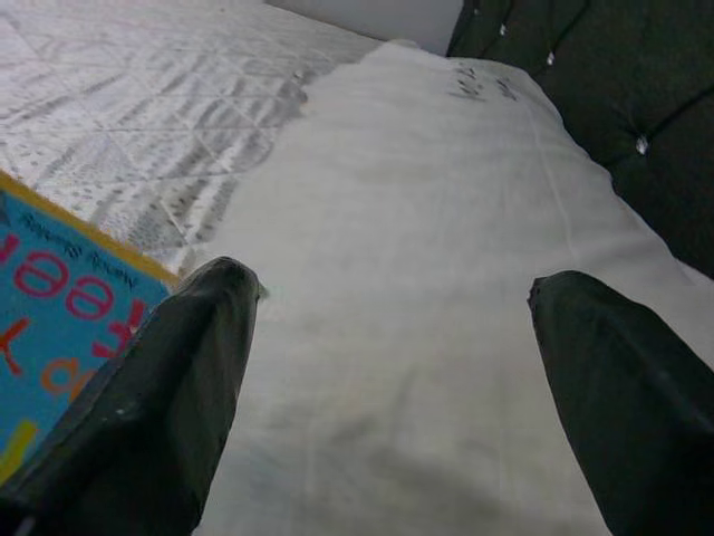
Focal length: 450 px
I want to know how far the surface at (585,396) is from the pillow at (424,336). A rough figure will do. Say it as you would aloud. Five inches
Which one's nearer, the surface at (61,64) or the pillow at (424,336)? The pillow at (424,336)
Which object has the greater depth, the surface at (320,500) or the surface at (608,262)? The surface at (608,262)
Is the surface at (530,156) less than 24 inches away from where the picture was taken? Yes or no? Yes
Kindly provide the distance between the surface at (608,262) and the surface at (320,500). A rough figure will do. Say it as you would aloud. Seven inches
I'd like the distance from the camera to the surface at (212,457). A rough figure will do. Say it as you would aloud. Three inches
What distance separates the surface at (408,367) from the camera? A rough figure will do. Say it as you would aloud. Eight inches
